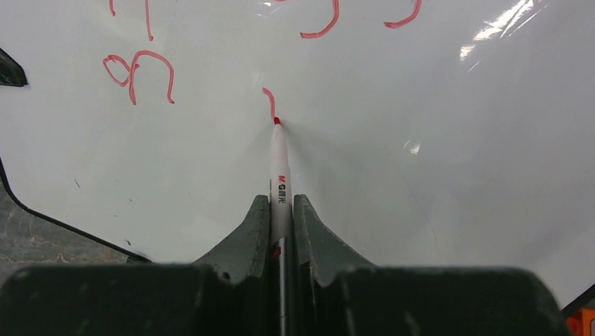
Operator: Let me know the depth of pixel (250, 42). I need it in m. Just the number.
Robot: 0.169
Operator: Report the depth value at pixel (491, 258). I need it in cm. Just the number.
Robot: 19.7
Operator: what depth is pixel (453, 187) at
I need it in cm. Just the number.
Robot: 17.9
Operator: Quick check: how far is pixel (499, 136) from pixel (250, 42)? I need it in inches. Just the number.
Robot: 4.9
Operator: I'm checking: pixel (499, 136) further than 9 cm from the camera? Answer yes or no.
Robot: Yes
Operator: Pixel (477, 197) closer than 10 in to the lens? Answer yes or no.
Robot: Yes
